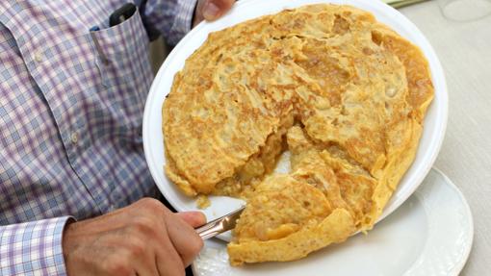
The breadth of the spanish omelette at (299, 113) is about 26.8 cm.
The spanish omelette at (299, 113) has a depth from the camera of 83.8 cm.
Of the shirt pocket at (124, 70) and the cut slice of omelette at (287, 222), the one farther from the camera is the shirt pocket.
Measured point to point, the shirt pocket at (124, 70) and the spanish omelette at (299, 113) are 25.5 cm apart.
